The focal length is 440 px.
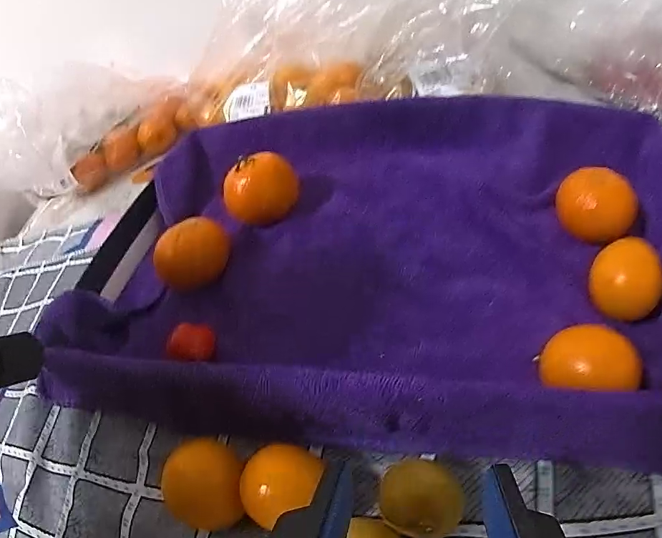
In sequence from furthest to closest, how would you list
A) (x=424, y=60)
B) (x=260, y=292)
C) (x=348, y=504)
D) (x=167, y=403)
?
(x=424, y=60)
(x=260, y=292)
(x=167, y=403)
(x=348, y=504)

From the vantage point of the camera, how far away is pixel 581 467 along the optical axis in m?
0.121

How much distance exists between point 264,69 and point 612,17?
10.69 inches

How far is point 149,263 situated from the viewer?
10.30 inches

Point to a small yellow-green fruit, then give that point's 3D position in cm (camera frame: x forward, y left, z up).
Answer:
(422, 496), at (11.6, -2.6, -6.7)

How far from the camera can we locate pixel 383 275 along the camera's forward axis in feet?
0.669

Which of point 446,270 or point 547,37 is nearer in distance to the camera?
point 446,270

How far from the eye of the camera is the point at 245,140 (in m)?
0.305

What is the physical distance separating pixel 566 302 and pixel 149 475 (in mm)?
197

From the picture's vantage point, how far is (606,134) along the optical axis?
0.217 m

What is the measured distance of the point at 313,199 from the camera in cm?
26.2

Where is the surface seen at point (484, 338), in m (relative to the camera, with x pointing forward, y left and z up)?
(0.166, -0.061, -0.027)

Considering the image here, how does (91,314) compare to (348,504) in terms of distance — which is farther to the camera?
(91,314)

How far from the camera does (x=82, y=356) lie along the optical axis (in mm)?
180

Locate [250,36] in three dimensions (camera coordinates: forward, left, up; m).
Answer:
(0.345, 0.078, 0.206)

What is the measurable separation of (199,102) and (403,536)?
0.412 metres

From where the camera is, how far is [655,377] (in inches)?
5.01

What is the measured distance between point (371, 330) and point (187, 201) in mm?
169
